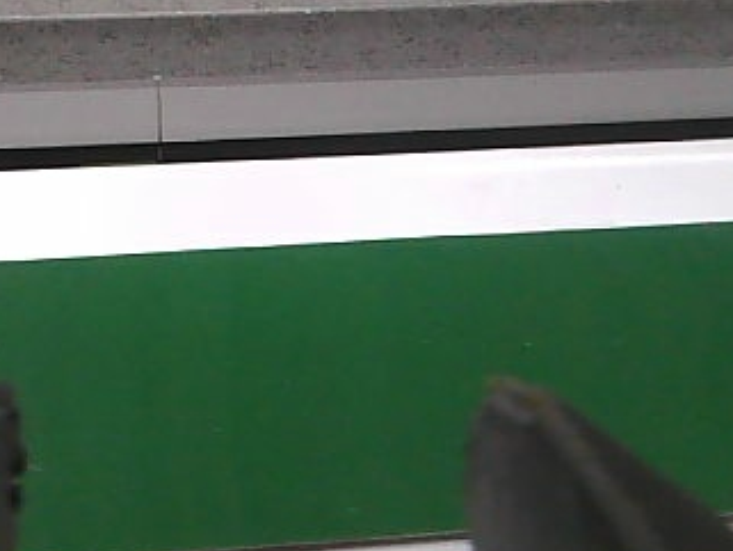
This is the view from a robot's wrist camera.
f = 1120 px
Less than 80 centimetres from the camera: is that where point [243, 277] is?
Yes.
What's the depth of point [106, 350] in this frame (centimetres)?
Around 41.3 centimetres.
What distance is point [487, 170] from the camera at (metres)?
Around 0.638 metres.
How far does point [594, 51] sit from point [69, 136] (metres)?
Around 0.294 metres.
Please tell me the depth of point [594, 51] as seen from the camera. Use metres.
Around 0.619 metres.
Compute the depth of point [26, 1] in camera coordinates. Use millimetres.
Around 569 millimetres.
